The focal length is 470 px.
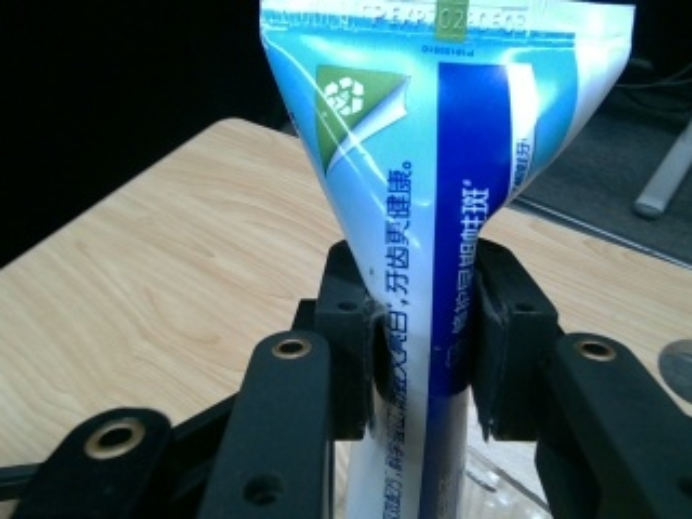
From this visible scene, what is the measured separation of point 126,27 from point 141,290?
61.0 centimetres

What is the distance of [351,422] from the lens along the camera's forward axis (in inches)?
3.24

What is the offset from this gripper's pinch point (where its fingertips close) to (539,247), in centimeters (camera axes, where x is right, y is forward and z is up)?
(14.1, 26.0, 1.6)

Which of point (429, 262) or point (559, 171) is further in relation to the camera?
point (559, 171)

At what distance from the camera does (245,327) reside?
1.215 feet

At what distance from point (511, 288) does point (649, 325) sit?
0.294 m

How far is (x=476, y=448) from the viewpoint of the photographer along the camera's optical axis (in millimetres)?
276

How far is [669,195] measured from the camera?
117.4 cm

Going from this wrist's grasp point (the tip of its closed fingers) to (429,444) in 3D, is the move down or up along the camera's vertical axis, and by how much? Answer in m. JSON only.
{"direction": "down", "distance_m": 0.029}

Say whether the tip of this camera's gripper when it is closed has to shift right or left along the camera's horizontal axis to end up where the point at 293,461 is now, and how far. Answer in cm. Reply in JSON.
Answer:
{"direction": "left", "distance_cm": 2.2}

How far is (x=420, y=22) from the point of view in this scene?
71 millimetres

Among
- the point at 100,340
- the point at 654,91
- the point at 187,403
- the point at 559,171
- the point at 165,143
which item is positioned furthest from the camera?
the point at 654,91

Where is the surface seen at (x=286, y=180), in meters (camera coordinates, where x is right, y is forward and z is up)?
(-0.060, 0.488, 0.081)

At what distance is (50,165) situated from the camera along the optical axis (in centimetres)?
76.5

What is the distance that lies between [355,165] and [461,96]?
2.0 cm

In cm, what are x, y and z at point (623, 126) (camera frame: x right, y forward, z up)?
(89.6, 144.7, 42.9)

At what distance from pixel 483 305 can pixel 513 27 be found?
1.77 inches

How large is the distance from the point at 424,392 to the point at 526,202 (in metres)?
1.316

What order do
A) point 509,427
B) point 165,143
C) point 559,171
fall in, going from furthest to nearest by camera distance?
1. point 559,171
2. point 165,143
3. point 509,427

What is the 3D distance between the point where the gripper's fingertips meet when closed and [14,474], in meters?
0.299

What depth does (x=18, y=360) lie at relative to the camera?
0.389 metres

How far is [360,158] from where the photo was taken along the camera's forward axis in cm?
7.6

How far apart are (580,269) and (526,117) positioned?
31.8 centimetres

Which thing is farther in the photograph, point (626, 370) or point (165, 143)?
point (165, 143)

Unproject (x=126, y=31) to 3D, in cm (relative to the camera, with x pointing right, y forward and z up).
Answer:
(-36.9, 81.7, 38.6)

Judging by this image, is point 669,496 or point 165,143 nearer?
point 669,496

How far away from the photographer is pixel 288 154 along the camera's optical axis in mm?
520
